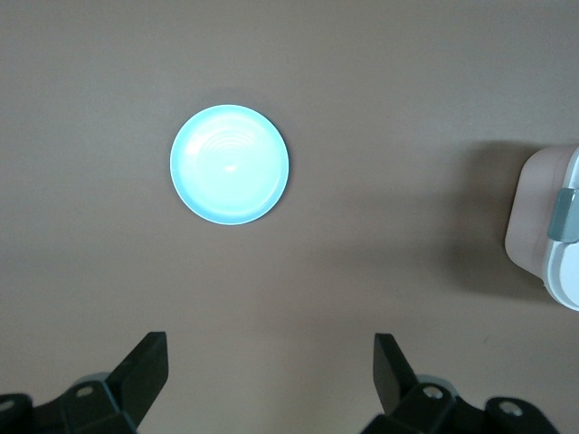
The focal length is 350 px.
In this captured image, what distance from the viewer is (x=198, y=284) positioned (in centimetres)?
59.7

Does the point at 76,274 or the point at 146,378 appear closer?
the point at 146,378

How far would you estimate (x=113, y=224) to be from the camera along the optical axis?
0.583 m

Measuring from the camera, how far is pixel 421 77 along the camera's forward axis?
540mm

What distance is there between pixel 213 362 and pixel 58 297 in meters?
0.291

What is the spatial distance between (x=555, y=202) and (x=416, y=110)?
23.1cm

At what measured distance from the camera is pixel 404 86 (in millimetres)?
543

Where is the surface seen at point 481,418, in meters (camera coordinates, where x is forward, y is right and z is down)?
(0.099, 0.054, 0.056)

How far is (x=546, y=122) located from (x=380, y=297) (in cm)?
38.4

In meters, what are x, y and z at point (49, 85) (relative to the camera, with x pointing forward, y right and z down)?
(0.548, -0.384, -0.214)

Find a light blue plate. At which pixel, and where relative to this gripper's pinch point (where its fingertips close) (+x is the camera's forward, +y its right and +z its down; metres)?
[230,163], offset (0.394, -0.089, -0.154)

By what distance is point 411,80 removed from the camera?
54.1cm

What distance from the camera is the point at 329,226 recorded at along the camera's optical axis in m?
0.579

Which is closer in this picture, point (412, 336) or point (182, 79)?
point (182, 79)

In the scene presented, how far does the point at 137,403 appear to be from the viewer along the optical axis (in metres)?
0.123

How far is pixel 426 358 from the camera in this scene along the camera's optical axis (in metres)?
0.614

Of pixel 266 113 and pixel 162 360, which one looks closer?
pixel 162 360

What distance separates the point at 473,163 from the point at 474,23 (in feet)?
0.687
